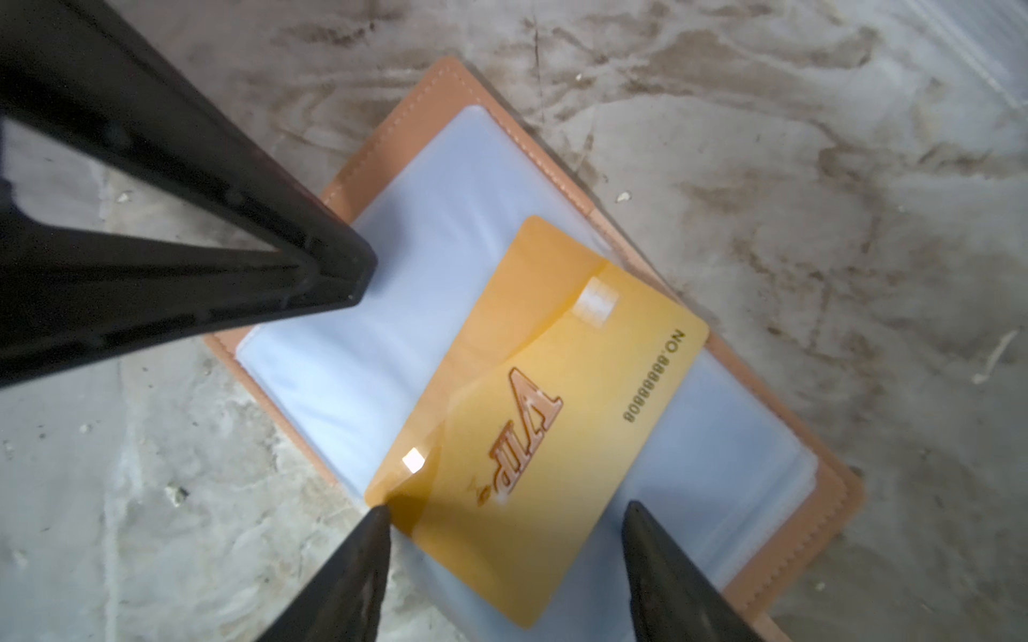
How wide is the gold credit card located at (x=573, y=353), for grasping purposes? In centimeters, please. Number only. 5.4
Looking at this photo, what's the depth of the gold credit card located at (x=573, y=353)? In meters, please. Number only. 0.094
